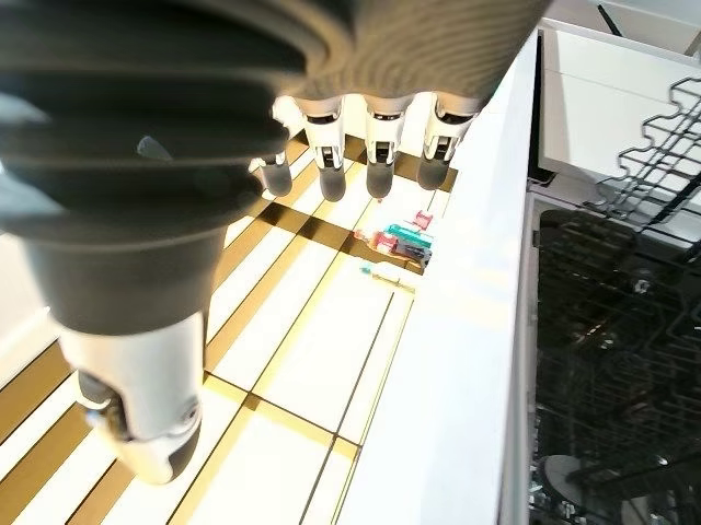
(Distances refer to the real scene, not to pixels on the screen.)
d(the spot at pixel 113,431, the spot at pixel 632,283): 606mm
lens-to-spot at pixel 422,508 distance: 162mm
lens-to-spot at pixel 186,209 distance: 56mm
the spot at pixel 632,283 range from camera: 473mm
sensor-to-spot at pixel 538,196 distance: 460mm
line length the spot at pixel 186,209 to the spot at pixel 422,508: 172mm
